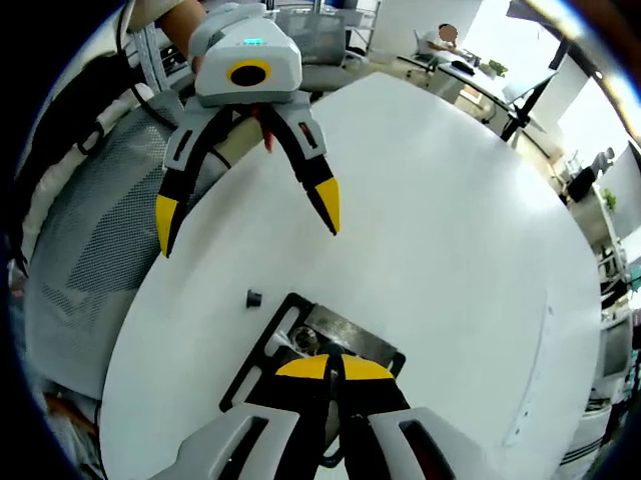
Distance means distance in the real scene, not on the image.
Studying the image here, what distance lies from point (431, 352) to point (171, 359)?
0.972ft

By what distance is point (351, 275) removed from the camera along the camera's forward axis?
0.227 m

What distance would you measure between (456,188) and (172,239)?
38.7 cm

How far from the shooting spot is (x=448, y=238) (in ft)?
0.848

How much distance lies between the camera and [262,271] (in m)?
0.220

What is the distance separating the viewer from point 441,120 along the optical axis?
1.275ft

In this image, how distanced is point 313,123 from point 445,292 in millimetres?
232

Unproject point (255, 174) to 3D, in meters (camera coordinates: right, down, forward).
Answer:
(-0.101, -0.109, 0.266)

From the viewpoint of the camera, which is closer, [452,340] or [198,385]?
[198,385]

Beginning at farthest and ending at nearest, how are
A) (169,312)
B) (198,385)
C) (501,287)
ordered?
(501,287) > (169,312) > (198,385)

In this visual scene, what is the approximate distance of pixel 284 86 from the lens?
11.4 cm

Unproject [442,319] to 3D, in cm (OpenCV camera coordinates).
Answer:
(13.3, 7.8, 21.7)

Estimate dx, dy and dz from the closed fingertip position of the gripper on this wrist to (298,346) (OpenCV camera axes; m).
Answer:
(-0.028, 0.010, 0.026)

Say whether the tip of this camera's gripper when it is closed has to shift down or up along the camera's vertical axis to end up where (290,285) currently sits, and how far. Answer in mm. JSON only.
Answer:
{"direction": "up", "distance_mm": 28}

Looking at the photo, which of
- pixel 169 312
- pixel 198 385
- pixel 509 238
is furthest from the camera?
pixel 509 238

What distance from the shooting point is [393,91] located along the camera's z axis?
1.364 ft

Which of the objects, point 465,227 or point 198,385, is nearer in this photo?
point 198,385

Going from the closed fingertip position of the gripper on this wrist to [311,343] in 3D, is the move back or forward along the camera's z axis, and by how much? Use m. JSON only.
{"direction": "forward", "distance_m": 0.027}

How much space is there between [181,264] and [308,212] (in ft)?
0.558

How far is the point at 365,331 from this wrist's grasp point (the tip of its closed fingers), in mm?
49

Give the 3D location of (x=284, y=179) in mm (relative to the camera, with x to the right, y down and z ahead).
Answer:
(-59, -99, 266)

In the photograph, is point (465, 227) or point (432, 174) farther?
point (432, 174)

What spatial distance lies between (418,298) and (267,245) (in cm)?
18.1

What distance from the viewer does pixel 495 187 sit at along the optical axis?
1.055 feet

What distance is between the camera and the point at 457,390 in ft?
0.605

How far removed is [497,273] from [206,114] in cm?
39.5

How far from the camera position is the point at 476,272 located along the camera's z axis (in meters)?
0.244
